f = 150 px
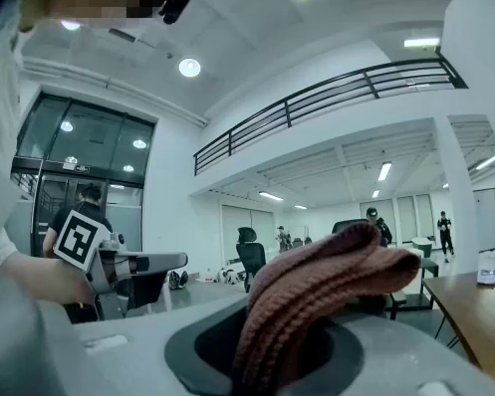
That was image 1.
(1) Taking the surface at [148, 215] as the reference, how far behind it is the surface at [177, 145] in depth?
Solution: I'd say 2.9 ft.
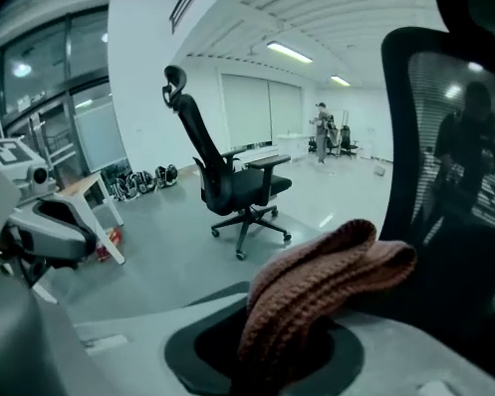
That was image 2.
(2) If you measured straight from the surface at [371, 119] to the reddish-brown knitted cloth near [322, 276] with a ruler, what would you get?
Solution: 20.7 ft
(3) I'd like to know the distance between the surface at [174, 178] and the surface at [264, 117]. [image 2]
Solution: Around 10.6 ft, point to point.
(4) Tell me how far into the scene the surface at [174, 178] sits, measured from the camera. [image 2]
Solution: Somewhere near 9.2 ft.
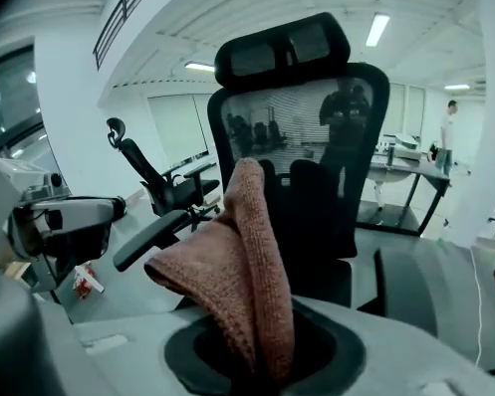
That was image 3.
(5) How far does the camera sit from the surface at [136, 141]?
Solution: 10.6 ft.
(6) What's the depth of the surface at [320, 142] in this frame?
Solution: That's 1.1 ft.
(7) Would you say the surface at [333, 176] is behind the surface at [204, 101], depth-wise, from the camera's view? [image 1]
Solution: nope
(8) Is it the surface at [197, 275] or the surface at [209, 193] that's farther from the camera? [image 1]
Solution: The surface at [209, 193] is the farther one.
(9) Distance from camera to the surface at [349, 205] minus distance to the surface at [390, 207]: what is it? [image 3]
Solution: About -2.5 ft.
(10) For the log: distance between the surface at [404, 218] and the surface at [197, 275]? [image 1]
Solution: Around 25.7 ft.
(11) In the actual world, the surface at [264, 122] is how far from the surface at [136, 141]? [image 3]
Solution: That's roughly 13.3 ft.
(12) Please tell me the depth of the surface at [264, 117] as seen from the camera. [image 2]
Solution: About 14.5 ft.
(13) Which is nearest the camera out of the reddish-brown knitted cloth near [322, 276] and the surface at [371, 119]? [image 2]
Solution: The nearer one is the reddish-brown knitted cloth near [322, 276].
